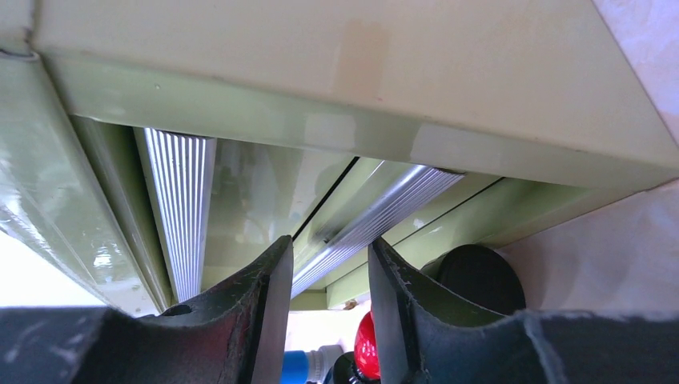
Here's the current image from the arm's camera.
Input: In this picture, how far from the camera is pixel column 441, row 260? I need it in centimetres.
Output: 14.2
Input: How far off is pixel column 315, row 184 from pixel column 399, row 117? I need it in centimetres.
Output: 7.3
Input: Has pixel column 260, row 205 got more than 7cm of space between it and the camera? True or false?
Output: true
Input: Could you tell me how far apart pixel column 441, row 260 and pixel column 227, row 304 really are? I need it in centimetres.
Output: 9.4
